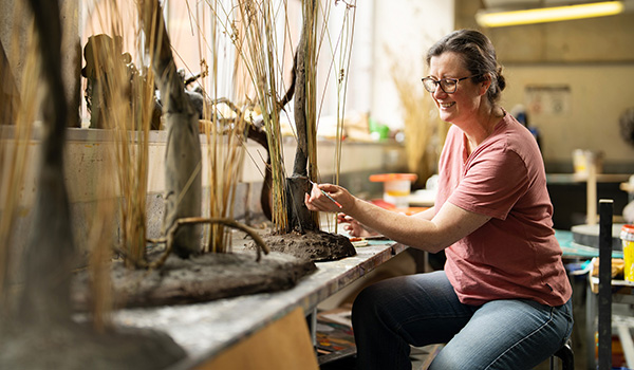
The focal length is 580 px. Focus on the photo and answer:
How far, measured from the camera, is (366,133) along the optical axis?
4.17 m

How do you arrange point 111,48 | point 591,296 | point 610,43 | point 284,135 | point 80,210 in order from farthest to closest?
point 610,43
point 284,135
point 591,296
point 80,210
point 111,48

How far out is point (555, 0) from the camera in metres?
5.44

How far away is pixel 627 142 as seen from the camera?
23.4 ft

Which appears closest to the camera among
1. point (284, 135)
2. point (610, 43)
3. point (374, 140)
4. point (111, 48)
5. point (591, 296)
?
point (111, 48)

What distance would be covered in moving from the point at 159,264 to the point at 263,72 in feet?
2.08

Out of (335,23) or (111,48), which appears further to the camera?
(335,23)

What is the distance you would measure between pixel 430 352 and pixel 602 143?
19.6ft

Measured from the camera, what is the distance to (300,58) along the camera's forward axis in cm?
164

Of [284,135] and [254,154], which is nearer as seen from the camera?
[254,154]

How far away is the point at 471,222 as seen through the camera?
1.60 metres

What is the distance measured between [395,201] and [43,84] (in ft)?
8.33

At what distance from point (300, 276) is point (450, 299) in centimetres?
72

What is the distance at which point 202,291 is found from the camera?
1053mm

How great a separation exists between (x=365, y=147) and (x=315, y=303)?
9.65 ft

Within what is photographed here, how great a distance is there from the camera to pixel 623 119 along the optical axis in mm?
7070

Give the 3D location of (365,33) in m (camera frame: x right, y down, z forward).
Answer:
(0.46, -1.44, 5.51)

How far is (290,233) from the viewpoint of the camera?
5.35 feet

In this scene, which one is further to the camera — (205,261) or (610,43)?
(610,43)

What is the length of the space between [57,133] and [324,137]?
2.69 meters

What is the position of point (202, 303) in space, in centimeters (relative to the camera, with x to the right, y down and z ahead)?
(-21, 21, 104)

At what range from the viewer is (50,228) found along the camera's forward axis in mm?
858

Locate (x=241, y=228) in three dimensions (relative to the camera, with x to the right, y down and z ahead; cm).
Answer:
(-16, 9, 120)
